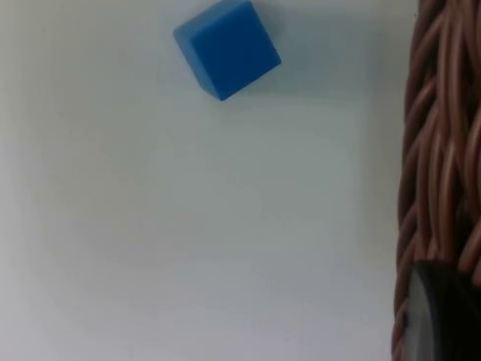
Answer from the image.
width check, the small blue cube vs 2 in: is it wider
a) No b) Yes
a

